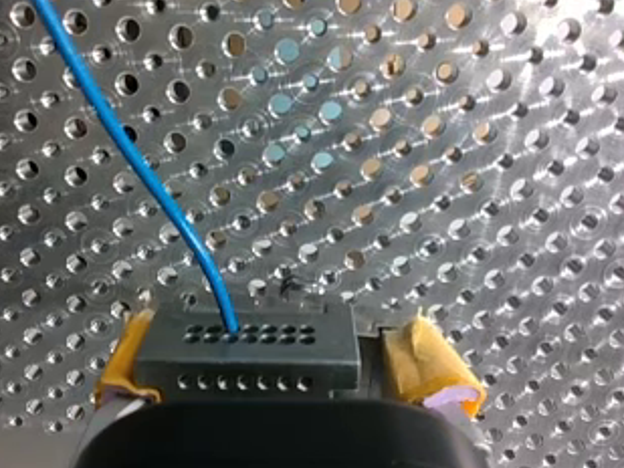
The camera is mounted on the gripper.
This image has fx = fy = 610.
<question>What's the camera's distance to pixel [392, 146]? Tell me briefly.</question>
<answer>Approximately 24.6 centimetres.</answer>
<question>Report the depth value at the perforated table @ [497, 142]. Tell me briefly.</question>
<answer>24.6 centimetres from the camera.</answer>
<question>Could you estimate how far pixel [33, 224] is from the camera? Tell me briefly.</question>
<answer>25.6 centimetres, roughly.</answer>
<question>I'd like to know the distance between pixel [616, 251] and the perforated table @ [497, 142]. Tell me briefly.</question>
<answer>My estimate is 7.1 centimetres.</answer>
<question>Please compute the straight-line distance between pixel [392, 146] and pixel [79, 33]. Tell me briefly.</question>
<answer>They're about 12.9 centimetres apart.</answer>
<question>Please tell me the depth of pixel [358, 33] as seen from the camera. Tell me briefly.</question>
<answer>About 23.0 centimetres.</answer>
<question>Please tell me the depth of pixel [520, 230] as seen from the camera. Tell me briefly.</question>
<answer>25.9 centimetres.</answer>
